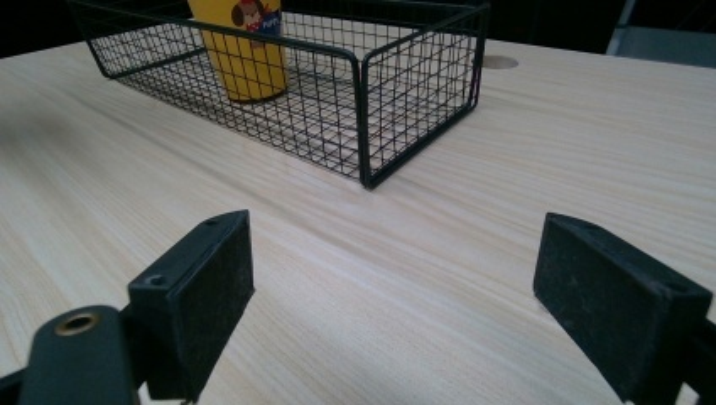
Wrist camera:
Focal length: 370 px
- pixel 622,118 z distance from camera: 28 cm
- pixel 222,56 distance from viewpoint: 30 cm
- further back: pixel 85,262 or pixel 524,86: Pixel 524,86
- pixel 193,252 distance from lens: 7 cm
- distance from pixel 85,262 to pixel 309,125: 17 cm
- 3D distance between pixel 642,174 and pixel 222,56: 31 cm
